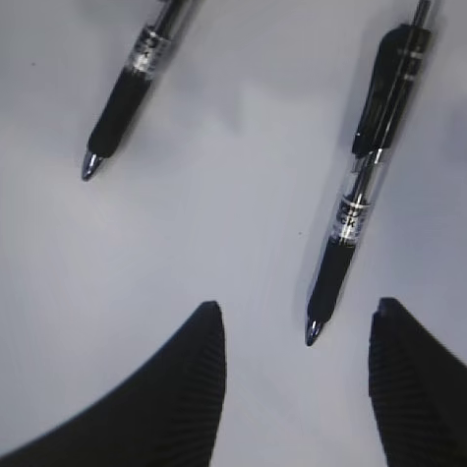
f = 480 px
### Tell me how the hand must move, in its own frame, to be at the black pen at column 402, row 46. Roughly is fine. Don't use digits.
Four centimetres right; six centimetres up; seven centimetres forward

